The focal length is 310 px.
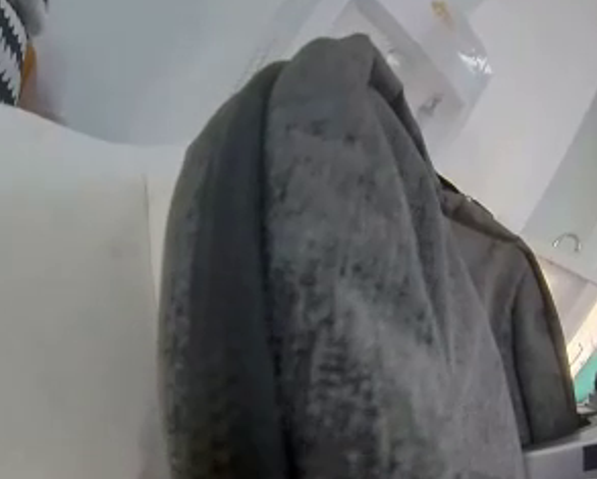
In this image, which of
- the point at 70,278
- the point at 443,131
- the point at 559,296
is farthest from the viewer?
the point at 559,296

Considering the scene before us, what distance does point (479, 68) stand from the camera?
44.2 cm

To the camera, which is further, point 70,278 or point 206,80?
point 206,80

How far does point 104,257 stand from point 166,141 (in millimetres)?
513

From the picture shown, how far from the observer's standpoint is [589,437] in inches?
5.92

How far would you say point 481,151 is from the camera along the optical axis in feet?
3.10

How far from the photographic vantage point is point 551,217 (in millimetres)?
1567

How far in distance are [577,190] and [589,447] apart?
2.27 meters

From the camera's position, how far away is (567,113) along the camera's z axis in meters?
1.09

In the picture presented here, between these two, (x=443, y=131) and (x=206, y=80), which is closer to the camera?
(x=443, y=131)

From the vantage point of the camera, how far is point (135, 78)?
53.4 cm

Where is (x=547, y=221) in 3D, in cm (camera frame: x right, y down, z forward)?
(144.2, -19.6, 154.9)

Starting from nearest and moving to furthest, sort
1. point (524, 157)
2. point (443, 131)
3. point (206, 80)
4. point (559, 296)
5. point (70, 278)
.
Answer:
point (70, 278)
point (443, 131)
point (206, 80)
point (559, 296)
point (524, 157)

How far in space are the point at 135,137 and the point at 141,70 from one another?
0.12 m

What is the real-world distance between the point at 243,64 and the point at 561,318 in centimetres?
113.5

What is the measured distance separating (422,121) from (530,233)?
4.910ft

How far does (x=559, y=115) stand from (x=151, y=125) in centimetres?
145.8

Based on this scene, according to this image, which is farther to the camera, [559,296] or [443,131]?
[559,296]

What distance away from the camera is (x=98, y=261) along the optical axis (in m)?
0.14

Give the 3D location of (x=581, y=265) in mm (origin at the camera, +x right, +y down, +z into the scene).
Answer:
(912, 23, 786)

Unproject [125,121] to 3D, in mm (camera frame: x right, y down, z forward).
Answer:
(-315, -232, 550)

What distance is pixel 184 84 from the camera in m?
0.57

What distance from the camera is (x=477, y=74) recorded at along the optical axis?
44.4cm
